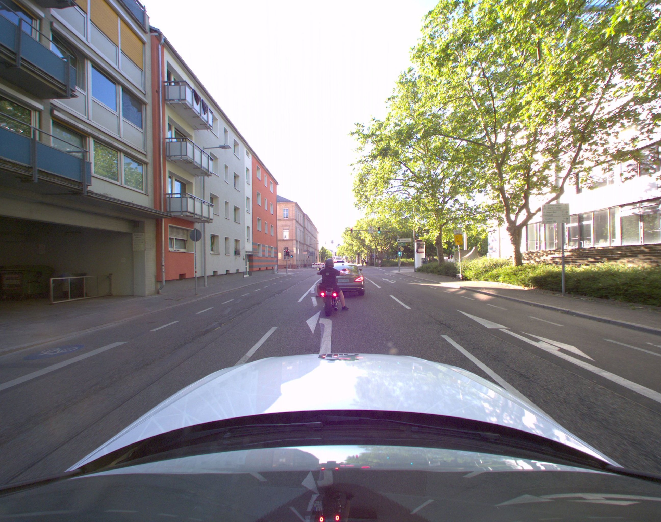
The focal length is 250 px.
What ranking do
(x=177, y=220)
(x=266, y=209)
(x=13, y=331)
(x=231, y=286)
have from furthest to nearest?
(x=266, y=209), (x=231, y=286), (x=177, y=220), (x=13, y=331)

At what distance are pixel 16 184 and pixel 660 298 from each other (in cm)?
1732

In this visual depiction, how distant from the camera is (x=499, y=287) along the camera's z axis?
40.9 feet

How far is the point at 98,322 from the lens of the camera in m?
7.02

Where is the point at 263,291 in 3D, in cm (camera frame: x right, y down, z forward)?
(-393, 172, 1359)

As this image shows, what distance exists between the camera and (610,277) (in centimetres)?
851

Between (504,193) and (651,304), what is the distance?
7.89m

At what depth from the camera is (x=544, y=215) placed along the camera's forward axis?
947cm

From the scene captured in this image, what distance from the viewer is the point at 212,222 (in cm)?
1469

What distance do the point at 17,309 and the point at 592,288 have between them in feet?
63.9

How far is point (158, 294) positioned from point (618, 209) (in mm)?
32958

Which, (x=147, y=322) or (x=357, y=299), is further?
(x=357, y=299)

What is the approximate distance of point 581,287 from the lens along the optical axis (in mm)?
9040

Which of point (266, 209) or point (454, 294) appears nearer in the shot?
point (454, 294)

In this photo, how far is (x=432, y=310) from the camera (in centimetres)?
754

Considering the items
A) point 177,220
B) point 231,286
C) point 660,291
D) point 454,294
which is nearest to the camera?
point 660,291

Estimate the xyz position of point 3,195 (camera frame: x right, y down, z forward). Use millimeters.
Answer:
(-8794, -1676, 6563)

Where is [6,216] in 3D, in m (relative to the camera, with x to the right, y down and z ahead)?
(-9.16, -1.17, 6.89)

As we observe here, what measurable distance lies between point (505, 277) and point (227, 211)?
750 inches

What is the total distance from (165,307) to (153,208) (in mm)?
5282

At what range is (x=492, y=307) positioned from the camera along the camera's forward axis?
26.6 feet

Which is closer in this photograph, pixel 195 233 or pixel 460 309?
pixel 460 309

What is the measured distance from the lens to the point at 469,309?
25.2 feet
